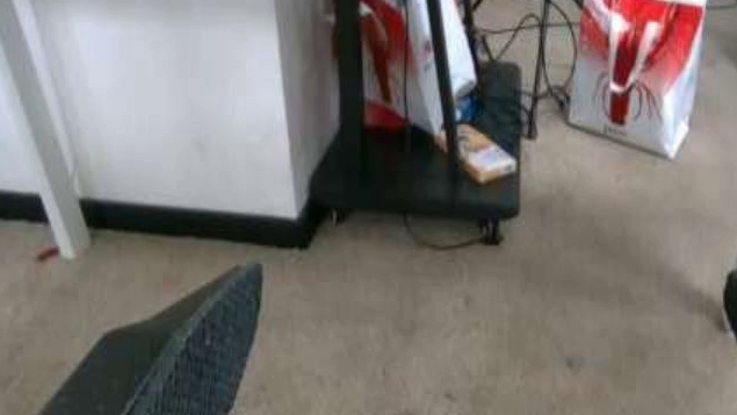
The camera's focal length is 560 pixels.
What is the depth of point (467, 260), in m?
1.07
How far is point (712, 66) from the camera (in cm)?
192.6
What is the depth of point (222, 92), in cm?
97.6
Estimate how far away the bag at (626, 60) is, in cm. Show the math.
True span ≈ 28.8 cm
Edges: (578, 54), (697, 70)
Span in pixels = √((697 - 578)² + (70 - 54)²) = 120 px
Distance = focal length × true span / span in pixels = 560 × 28.8 / 120 = 134.4 cm
